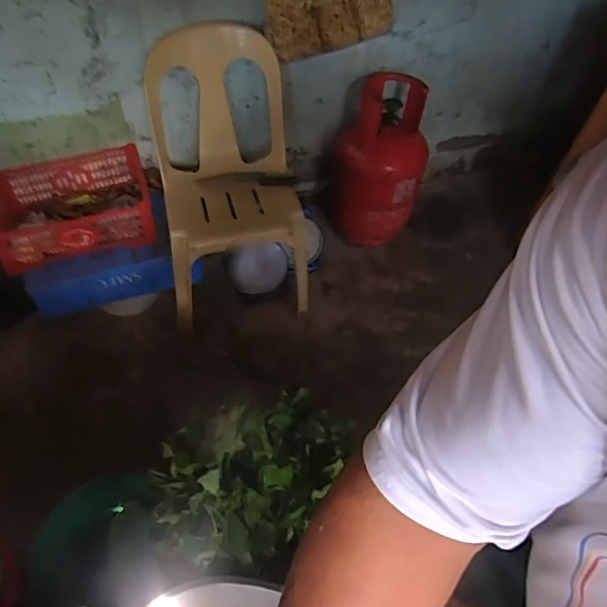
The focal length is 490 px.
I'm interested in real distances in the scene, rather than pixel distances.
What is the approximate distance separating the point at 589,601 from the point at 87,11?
4.786 feet

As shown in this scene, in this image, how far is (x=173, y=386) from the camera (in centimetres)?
140.6

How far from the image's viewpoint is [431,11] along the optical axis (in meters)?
1.446

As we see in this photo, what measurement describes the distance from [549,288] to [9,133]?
1517 millimetres

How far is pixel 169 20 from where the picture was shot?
4.143ft

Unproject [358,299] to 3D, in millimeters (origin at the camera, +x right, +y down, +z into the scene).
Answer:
(167, -16, 1692)

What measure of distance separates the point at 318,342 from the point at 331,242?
38.3cm

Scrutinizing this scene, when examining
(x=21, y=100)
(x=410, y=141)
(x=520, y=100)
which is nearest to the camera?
(x=21, y=100)

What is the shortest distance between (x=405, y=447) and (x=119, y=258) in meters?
1.189

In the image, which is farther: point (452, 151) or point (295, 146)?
point (452, 151)

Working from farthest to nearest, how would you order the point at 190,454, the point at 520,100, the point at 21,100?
the point at 520,100, the point at 21,100, the point at 190,454

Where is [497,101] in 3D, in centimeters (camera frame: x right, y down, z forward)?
(66.6, -71.9, 184.0)

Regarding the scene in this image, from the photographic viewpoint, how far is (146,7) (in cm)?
122.1

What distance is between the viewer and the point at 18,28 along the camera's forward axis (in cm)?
113.1

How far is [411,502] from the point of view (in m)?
0.319

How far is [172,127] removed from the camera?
1.459 metres

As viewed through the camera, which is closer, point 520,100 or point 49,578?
point 49,578

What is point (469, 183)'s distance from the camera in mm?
2048

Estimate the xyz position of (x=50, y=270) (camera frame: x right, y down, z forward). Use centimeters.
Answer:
(-70.3, -9.3, 125.3)

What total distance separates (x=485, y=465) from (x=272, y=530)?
61.9 centimetres

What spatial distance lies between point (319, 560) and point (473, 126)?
1.865 metres

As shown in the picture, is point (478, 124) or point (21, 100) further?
point (478, 124)

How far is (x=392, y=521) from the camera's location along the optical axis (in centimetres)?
32.4
